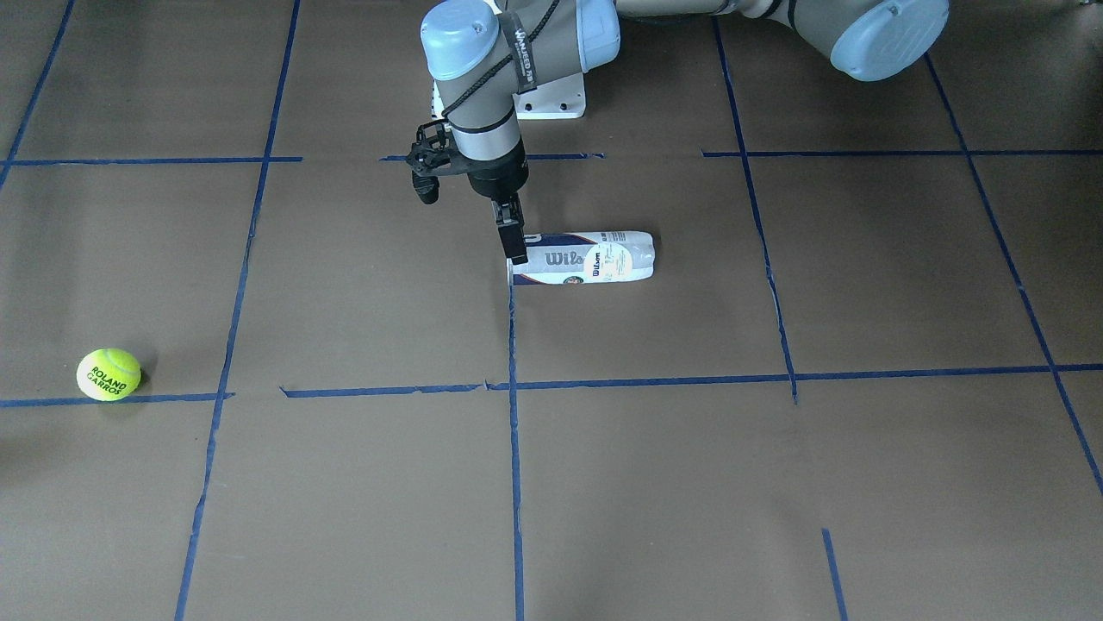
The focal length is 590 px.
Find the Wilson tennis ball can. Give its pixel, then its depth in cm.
(578, 257), 85.7 cm
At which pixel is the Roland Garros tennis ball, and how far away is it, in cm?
(110, 374), 76.1 cm
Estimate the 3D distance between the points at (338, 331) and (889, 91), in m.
1.05
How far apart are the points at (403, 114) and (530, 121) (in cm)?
21.7
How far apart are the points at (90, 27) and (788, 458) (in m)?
1.38
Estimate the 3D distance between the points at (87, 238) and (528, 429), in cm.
72.8
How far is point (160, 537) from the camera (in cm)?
73.0
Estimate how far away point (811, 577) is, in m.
0.74
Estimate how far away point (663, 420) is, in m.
0.82
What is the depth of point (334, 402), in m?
0.81
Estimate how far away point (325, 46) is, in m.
1.07
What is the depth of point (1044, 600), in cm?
75.0
